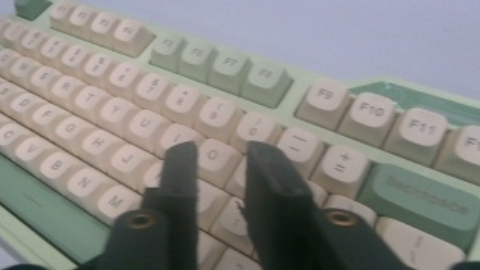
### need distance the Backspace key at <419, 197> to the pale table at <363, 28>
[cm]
Around 14.8 centimetres

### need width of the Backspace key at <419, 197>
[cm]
Around 1.7 centimetres

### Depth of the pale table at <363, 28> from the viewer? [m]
Around 0.215 metres

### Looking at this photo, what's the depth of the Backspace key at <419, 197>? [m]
Around 0.113 metres

